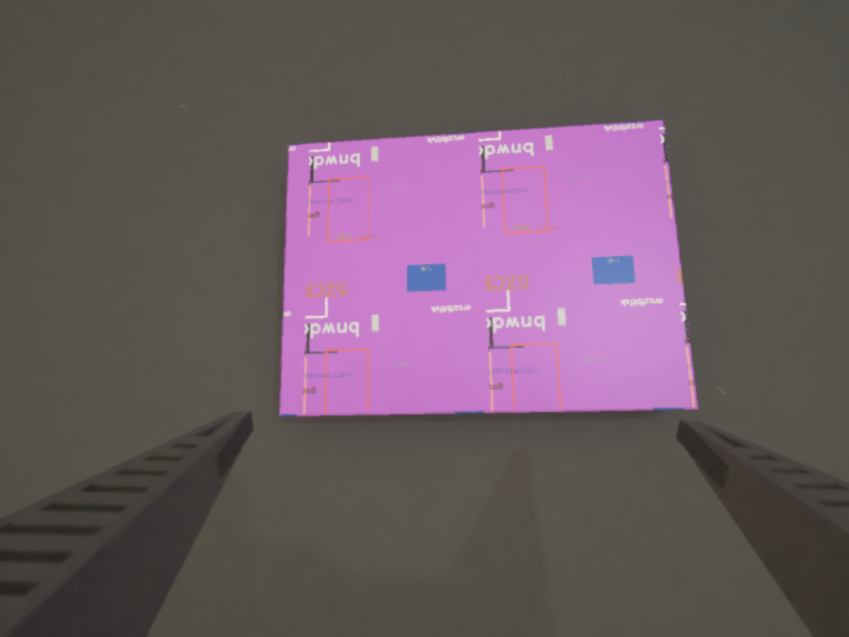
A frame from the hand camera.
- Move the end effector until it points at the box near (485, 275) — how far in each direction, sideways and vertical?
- right by 1.3 cm / up by 2.0 cm
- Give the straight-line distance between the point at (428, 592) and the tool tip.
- approx. 11.0 cm
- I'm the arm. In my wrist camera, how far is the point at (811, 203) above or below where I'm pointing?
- up by 4.6 cm
